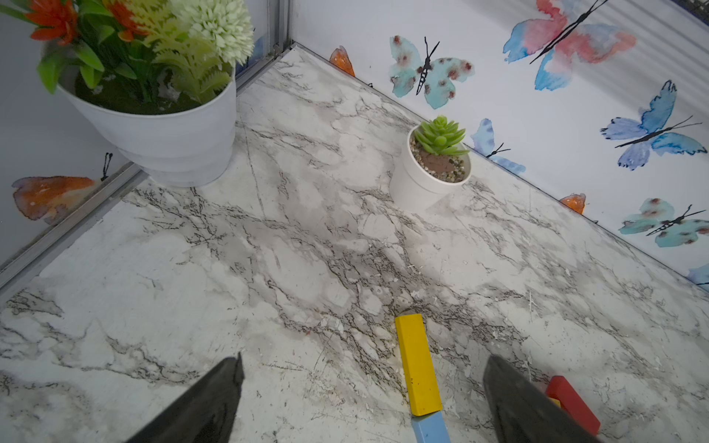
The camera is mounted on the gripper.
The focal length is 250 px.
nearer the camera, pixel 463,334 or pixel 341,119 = pixel 463,334
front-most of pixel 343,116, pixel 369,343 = pixel 369,343
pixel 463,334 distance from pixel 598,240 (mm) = 386
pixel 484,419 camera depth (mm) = 278
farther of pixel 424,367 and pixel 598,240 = pixel 598,240
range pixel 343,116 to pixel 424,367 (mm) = 358
